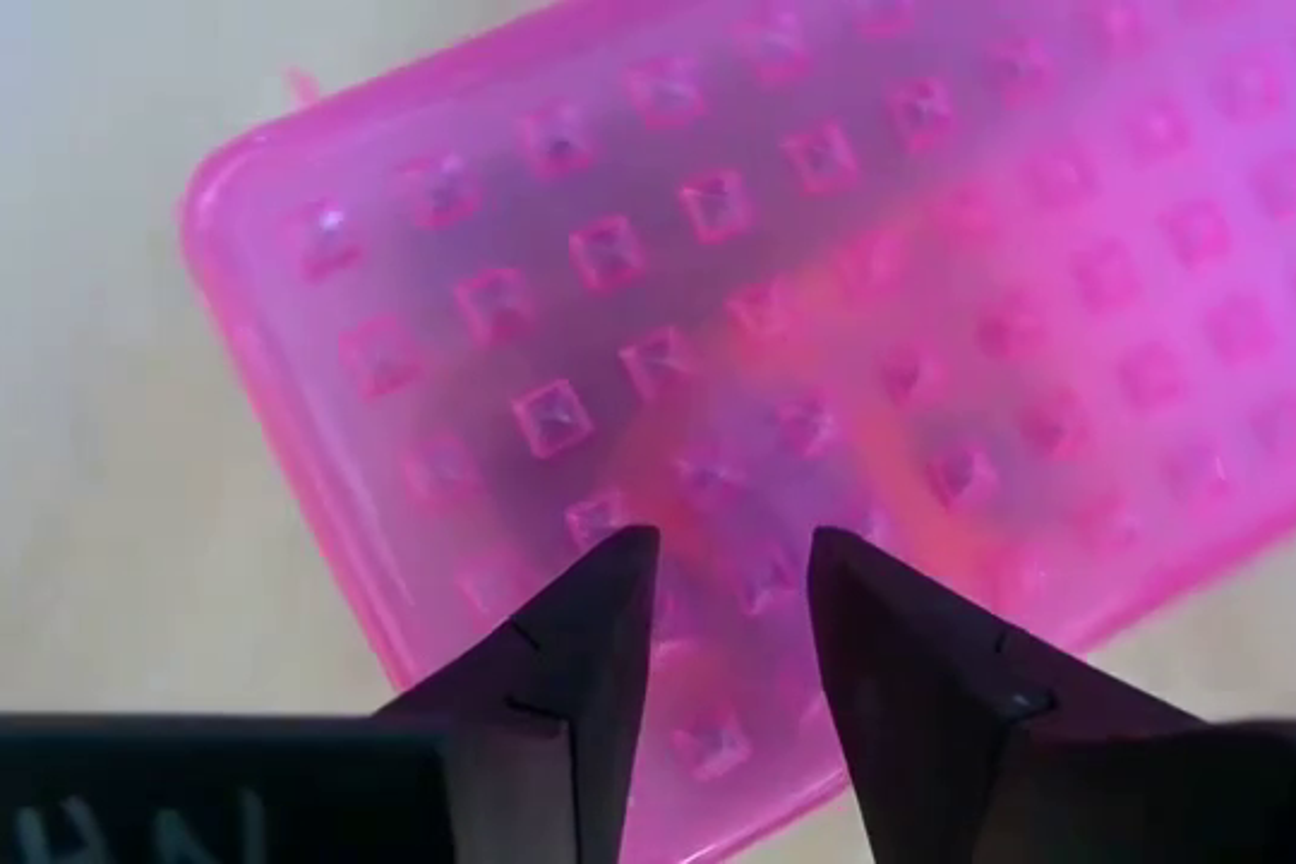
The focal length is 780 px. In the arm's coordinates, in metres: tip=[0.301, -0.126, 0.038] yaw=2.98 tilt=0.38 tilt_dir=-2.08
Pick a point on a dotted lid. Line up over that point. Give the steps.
Dotted lid: pixel (838, 313)
Spot straight below the gripper: (674, 538)
Gap right in the picture: about 0.030 m
Gap up in the picture: about 0.043 m
Picture right, in the arm's axes = (cos(yaw), sin(yaw)) = (cos(2.98), sin(2.98)) = (-0.987, 0.161)
Picture up, in the arm's axes = (-sin(yaw), cos(yaw)) = (-0.161, -0.987)
Move = gap right * picture right + gap up * picture up = 0.030 * (-0.987, 0.161) + 0.043 * (-0.161, -0.987) = (-0.037, -0.038) m
Goal = tip + move = (0.301, -0.126) + (-0.037, -0.038) = (0.264, -0.164) m
Length of the move = sqrt((-0.037)^2 + (-0.038)^2) = 0.053 m
Lined up before the move (within 0.02 m)? 0.053 >= 0.02, so no
